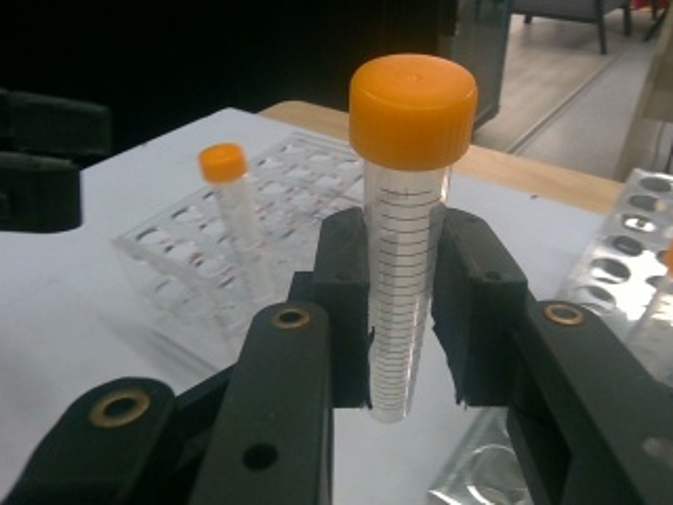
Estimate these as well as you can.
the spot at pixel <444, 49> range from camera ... 56.4 in.
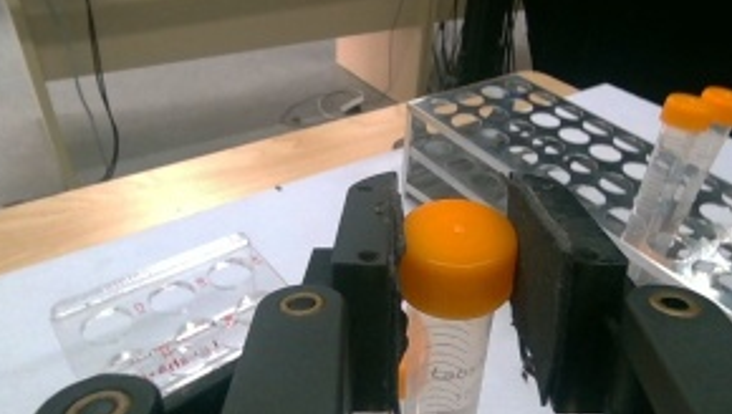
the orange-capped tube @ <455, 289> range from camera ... 3.8 in.
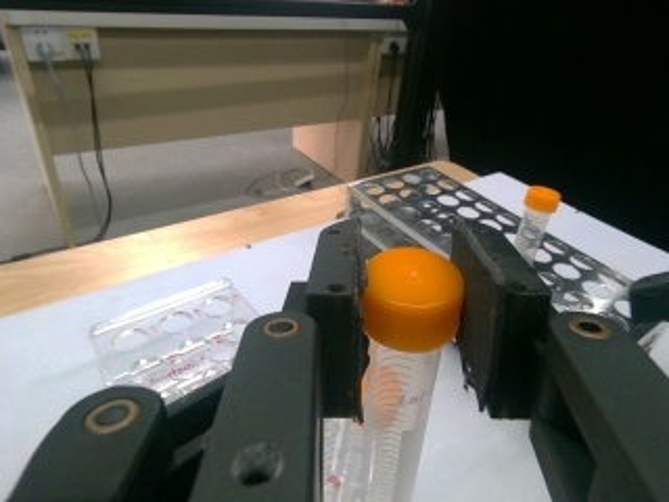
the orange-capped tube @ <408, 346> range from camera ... 3.6 in.
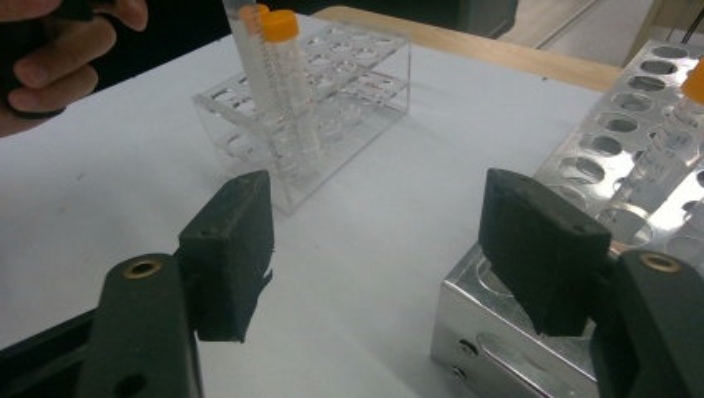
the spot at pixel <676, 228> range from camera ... 5.3 in.
